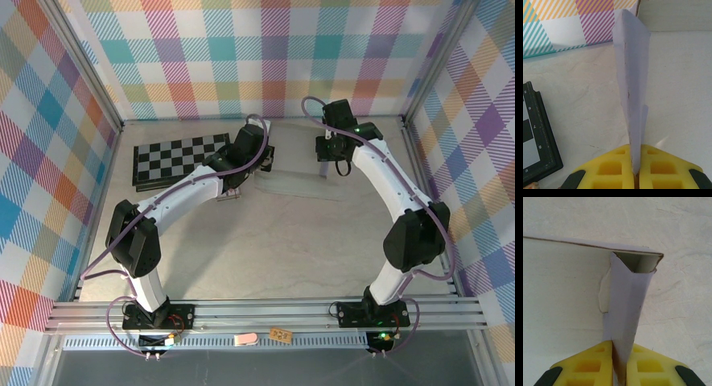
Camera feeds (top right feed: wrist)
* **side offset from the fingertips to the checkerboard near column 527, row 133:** left: 185 mm
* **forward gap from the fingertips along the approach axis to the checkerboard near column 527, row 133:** 138 mm
